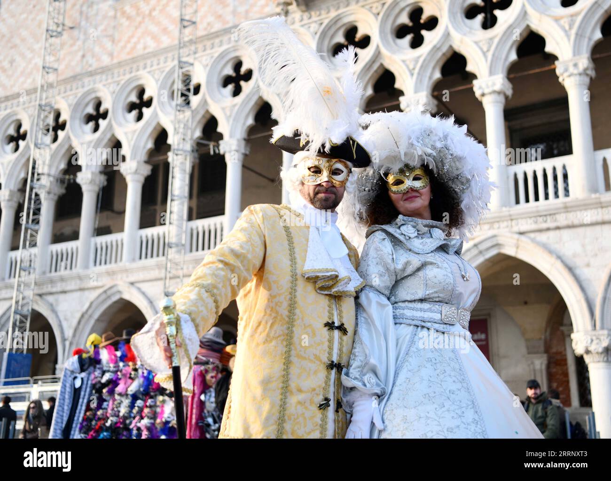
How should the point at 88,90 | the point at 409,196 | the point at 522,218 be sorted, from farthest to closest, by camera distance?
the point at 88,90 → the point at 522,218 → the point at 409,196

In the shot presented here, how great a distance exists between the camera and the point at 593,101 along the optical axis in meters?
10.6

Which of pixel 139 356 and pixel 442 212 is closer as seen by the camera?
pixel 139 356

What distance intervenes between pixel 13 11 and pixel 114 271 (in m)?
7.01

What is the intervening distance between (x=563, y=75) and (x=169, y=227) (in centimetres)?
609

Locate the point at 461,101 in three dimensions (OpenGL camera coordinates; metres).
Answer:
(2.65, 2.34, -11.66)

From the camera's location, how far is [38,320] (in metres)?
14.8

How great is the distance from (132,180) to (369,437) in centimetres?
1044

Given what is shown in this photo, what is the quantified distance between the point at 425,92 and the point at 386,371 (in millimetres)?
7676

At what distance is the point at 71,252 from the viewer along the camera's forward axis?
1263 centimetres

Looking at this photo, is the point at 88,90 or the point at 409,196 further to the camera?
the point at 88,90

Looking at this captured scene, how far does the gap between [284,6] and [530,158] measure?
4.43 meters

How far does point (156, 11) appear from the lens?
12.6 meters

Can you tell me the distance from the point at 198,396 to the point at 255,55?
12.5ft

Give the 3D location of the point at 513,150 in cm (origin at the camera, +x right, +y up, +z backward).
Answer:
(314, 136, -1038)

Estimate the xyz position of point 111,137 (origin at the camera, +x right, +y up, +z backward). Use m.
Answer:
(-3.54, 1.88, -12.58)

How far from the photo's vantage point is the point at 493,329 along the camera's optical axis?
34.9ft

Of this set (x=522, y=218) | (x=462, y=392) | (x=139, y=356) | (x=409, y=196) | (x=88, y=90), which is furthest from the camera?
(x=88, y=90)

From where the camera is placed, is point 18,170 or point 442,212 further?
point 18,170

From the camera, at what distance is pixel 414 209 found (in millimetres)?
2701

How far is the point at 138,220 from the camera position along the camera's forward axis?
38.8 ft

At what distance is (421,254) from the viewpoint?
2.54 metres

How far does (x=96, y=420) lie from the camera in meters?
6.61
